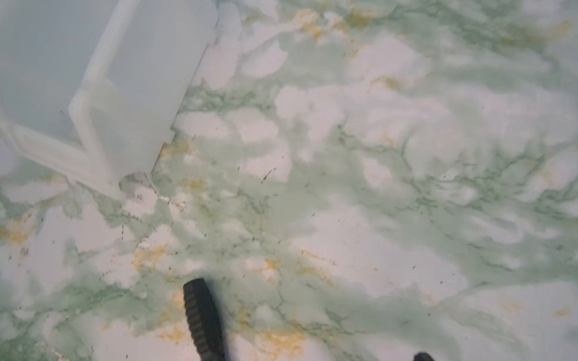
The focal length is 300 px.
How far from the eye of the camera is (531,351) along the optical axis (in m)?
0.155

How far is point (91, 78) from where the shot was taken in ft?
0.617

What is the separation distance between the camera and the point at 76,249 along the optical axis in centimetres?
25.5

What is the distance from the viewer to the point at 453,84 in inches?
8.15

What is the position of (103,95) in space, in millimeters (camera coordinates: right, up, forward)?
(-111, 47, 192)

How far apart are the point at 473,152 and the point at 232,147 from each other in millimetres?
171

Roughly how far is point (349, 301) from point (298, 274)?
1.46 inches

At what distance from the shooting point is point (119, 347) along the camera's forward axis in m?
0.223

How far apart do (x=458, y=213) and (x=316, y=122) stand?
11.4 cm

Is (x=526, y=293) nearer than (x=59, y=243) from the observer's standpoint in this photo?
Yes

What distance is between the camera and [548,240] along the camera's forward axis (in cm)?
16.7

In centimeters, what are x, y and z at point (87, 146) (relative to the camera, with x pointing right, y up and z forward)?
(-12.5, 1.9, 19.8)

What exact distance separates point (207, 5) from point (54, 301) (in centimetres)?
25.2

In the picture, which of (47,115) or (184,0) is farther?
(47,115)

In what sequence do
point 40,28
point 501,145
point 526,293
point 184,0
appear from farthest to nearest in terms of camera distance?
point 40,28 → point 184,0 → point 501,145 → point 526,293

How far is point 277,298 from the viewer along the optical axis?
0.658ft

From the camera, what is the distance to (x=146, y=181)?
0.832 feet

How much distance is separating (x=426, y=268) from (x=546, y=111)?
0.123 meters

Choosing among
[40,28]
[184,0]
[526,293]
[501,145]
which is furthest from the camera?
[40,28]

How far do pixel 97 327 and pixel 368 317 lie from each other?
201 mm

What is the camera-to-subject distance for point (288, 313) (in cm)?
19.6

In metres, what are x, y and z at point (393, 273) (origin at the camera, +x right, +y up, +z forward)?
(0.067, -0.056, 0.185)
